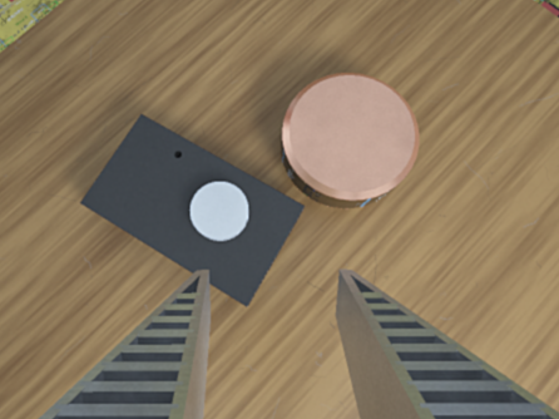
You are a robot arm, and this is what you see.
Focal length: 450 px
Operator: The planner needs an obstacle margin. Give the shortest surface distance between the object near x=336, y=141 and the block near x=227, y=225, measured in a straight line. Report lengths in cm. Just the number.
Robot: 1.1
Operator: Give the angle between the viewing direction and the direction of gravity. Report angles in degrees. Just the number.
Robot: 11
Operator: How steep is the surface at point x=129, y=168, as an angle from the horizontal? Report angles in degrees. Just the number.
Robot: 0
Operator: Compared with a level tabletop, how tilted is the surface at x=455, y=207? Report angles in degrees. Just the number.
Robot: 0
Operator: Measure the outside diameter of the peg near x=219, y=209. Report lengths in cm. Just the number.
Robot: 3.5
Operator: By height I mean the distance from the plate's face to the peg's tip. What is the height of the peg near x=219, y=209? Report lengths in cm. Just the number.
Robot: 0.8
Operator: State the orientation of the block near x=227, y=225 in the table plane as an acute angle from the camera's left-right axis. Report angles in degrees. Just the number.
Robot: 30
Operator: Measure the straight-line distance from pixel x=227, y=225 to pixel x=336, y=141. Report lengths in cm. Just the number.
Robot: 8.5
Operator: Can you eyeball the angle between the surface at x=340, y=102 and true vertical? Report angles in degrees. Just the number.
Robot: 90
